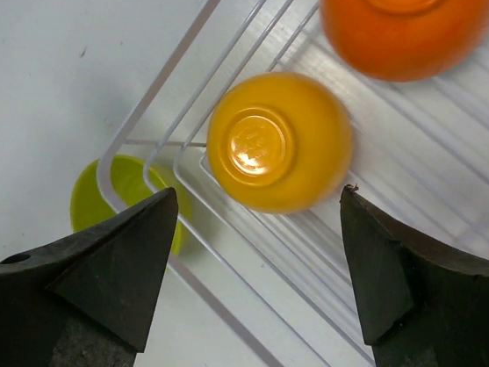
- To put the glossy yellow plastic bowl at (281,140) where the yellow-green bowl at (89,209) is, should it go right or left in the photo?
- left
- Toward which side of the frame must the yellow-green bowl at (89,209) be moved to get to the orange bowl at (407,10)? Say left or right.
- right
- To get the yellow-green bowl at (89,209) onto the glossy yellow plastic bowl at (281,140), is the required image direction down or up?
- up
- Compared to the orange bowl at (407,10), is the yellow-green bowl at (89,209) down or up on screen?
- down
